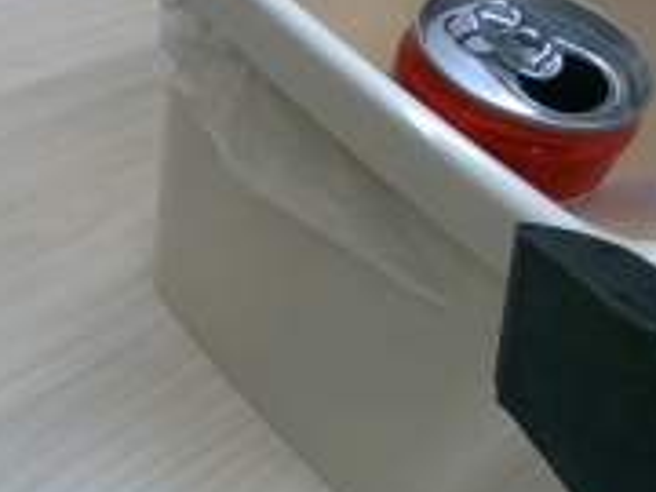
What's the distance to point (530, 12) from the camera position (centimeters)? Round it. 20 cm.
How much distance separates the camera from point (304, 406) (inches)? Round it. 10 in.
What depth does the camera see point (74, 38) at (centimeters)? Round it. 39 cm.
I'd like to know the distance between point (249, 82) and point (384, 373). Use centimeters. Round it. 9 cm.
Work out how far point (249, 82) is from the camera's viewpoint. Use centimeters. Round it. 19 cm.
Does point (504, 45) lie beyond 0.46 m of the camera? No.
